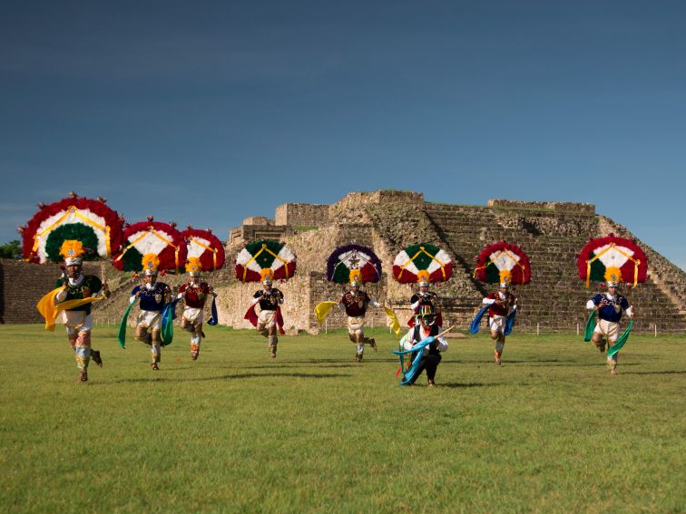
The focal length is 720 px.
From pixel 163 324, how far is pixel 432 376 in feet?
18.8

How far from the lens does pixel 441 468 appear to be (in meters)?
5.62

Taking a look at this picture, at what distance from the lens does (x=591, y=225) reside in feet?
123

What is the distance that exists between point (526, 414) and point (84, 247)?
758cm

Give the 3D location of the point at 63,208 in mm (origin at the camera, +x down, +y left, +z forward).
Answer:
(-802, 4581, 12079)

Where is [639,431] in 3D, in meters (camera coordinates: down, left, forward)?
(1.77, -2.99, 7.14)

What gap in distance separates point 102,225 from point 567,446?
851 cm

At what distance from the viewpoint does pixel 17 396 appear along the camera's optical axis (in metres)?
9.48

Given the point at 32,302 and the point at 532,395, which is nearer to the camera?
the point at 532,395

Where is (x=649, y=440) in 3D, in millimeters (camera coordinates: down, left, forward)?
(1730, -2888, 6673)

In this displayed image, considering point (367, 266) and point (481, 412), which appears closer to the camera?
point (481, 412)

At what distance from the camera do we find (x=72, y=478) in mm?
5304

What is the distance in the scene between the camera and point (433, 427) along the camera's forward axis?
7344 millimetres

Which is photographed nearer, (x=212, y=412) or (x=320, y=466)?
(x=320, y=466)

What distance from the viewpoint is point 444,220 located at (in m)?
35.2

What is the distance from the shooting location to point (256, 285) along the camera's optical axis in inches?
1306

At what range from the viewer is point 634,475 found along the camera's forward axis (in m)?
5.39

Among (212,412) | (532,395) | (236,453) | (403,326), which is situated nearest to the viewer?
(236,453)

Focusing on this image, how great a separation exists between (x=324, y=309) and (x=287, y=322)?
53.6 ft

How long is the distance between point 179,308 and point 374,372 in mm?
28169

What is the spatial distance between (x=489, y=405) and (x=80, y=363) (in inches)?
248

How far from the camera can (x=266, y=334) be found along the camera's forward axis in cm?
1684

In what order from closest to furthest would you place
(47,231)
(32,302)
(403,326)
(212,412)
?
(212,412) → (47,231) → (403,326) → (32,302)
